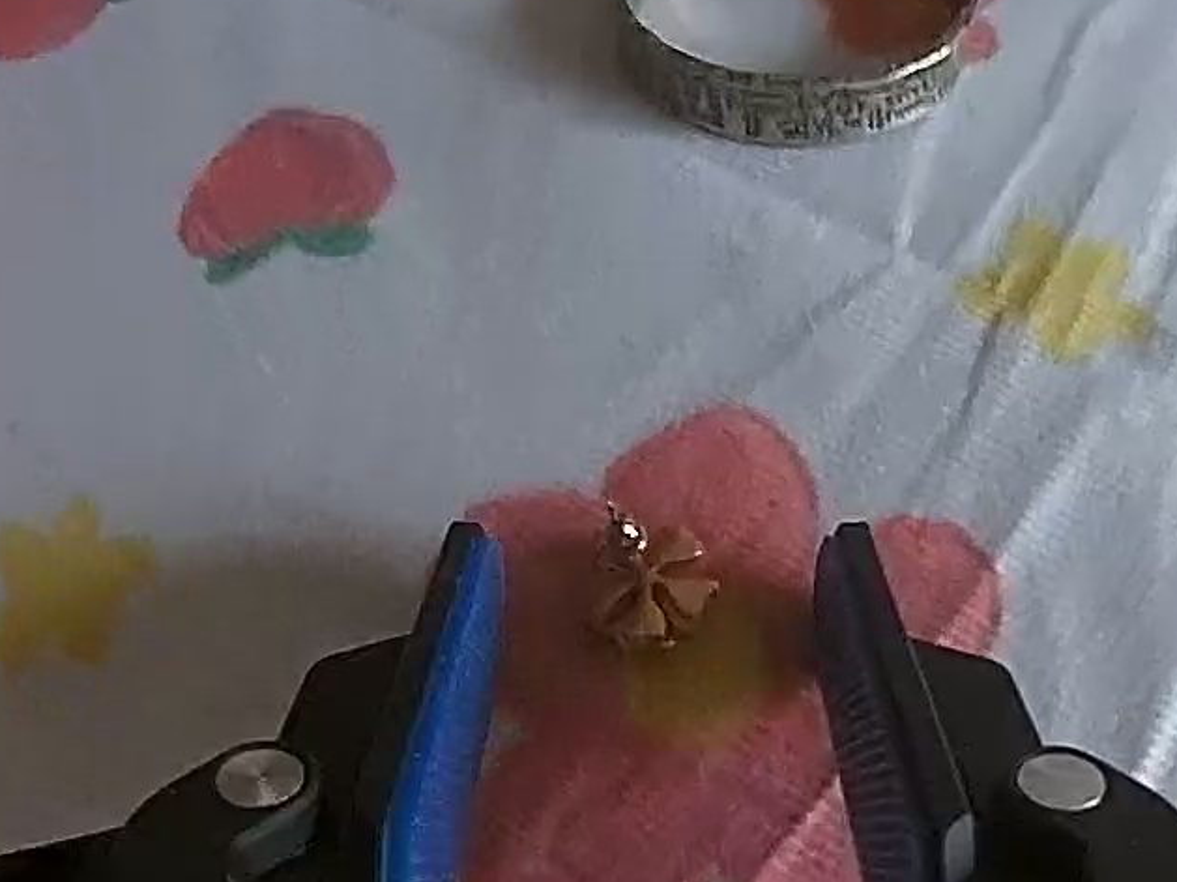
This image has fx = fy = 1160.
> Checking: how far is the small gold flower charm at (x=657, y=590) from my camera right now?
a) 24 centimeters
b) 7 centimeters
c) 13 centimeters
c
